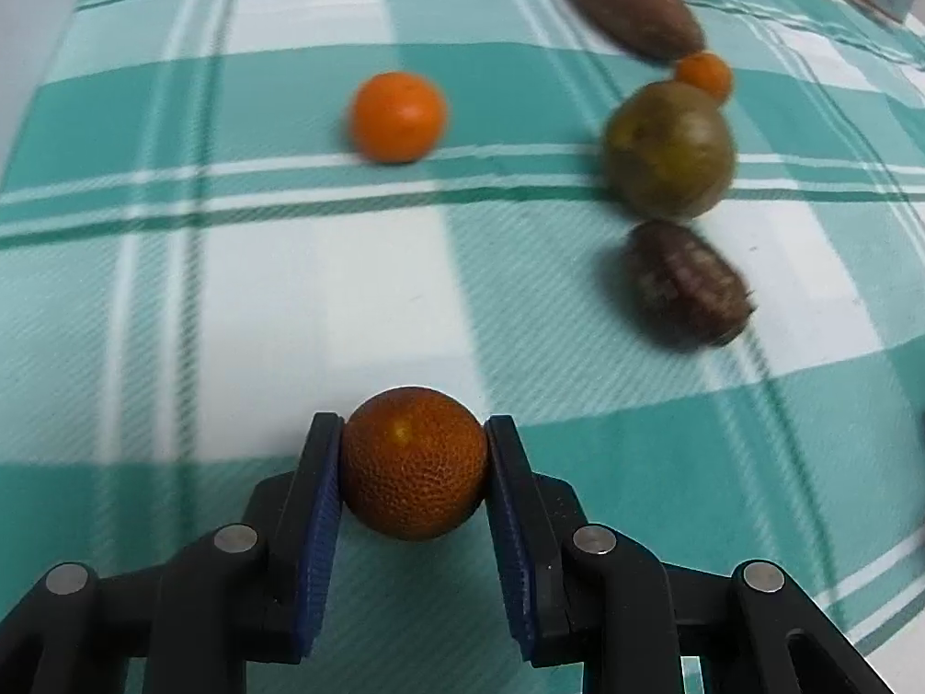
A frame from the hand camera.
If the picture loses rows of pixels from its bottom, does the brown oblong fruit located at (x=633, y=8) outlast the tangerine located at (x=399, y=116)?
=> yes
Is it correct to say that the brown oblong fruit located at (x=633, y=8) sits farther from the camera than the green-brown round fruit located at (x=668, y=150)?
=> yes
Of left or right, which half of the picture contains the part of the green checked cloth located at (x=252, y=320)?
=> left
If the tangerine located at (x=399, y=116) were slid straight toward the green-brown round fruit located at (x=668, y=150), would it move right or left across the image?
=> right
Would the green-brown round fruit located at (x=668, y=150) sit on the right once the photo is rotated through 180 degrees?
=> no
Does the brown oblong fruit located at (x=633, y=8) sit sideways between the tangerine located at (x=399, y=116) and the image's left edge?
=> no
